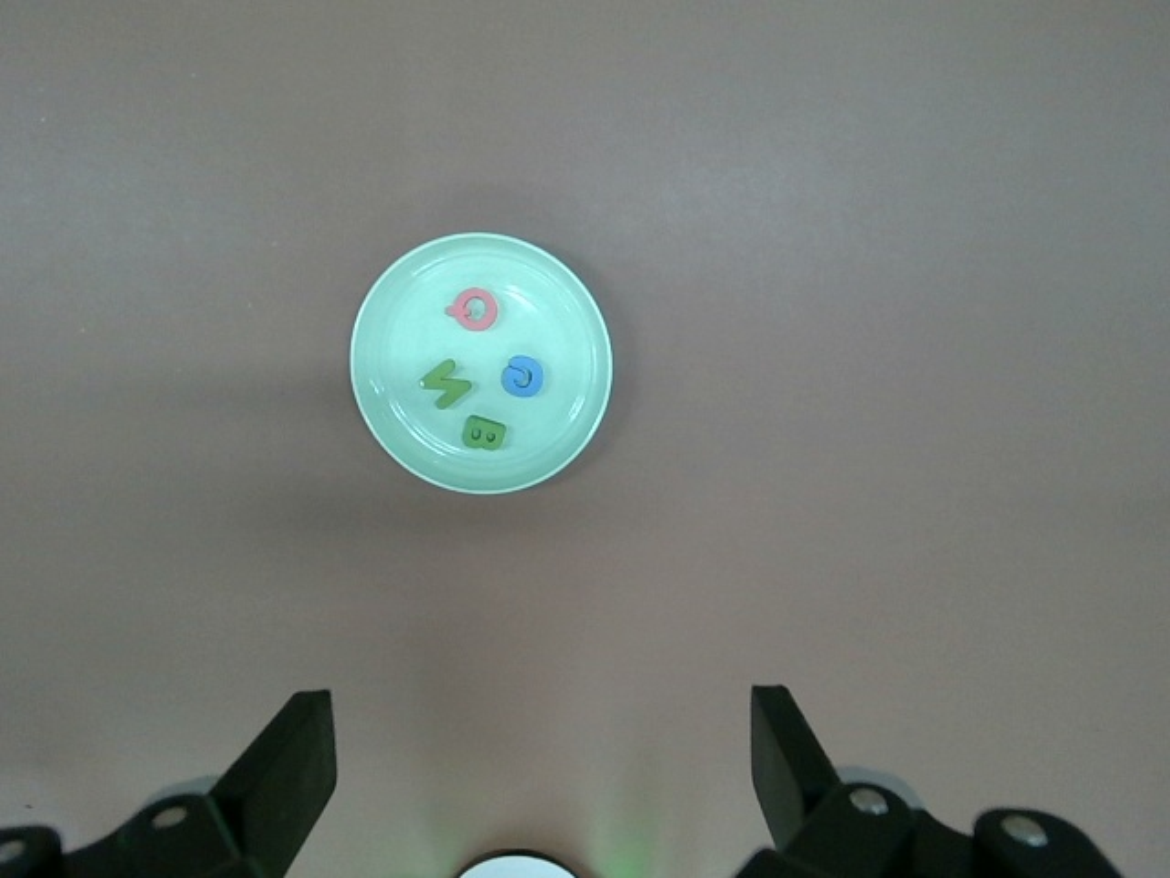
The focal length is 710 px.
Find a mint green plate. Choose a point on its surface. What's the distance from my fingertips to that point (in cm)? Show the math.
Where the fingertips would meet: at (542, 699), depth ≈ 16.4 cm
Mint green plate: at (481, 357), depth ≈ 55.6 cm
Ahead = object depth - fingertip depth = 55.6 - 16.4 = 39.2 cm
Right of the fingertips ≈ -7.4 cm
Down from the fingertips ≈ -12.6 cm
Straight-line distance = sqrt(ahead^2 + right^2 + down^2) = sqrt(39.2^2 + (-7.4)^2 + (-12.6)^2) = 41.8 cm
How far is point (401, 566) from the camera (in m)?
0.599
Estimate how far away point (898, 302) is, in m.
0.545
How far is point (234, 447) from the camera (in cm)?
57.7
